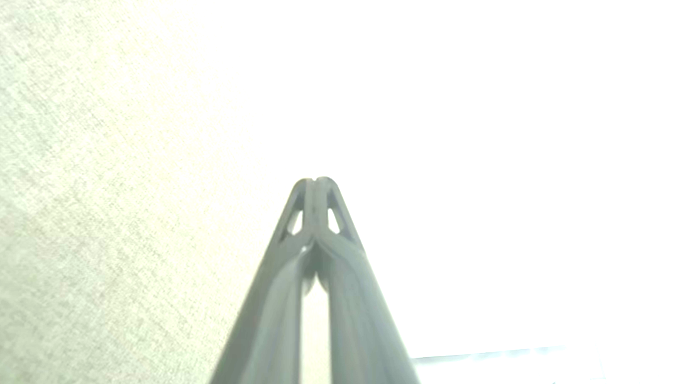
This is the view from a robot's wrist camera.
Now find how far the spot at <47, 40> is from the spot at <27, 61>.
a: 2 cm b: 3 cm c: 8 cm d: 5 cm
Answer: a
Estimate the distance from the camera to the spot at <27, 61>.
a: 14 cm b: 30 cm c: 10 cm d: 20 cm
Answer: a
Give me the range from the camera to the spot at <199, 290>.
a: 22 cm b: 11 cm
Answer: a
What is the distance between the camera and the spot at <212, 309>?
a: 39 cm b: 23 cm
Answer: b
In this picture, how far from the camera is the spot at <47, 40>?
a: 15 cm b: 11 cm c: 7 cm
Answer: a
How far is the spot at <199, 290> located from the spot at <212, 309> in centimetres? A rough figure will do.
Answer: 2 cm.
